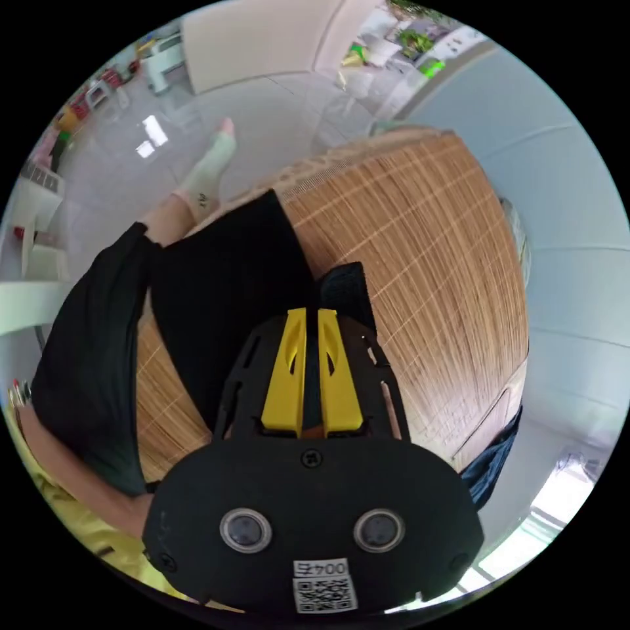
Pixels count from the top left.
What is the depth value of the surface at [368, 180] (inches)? Roughly 9.4 inches.
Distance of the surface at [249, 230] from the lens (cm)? The depth is 20.9 centimetres.
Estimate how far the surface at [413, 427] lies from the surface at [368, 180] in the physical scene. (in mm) Just about 491 millimetres.
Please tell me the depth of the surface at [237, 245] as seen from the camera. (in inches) 8.2 inches, roughly.
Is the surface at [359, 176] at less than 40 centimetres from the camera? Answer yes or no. yes
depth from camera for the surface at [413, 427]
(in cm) About 33.2 centimetres from the camera.
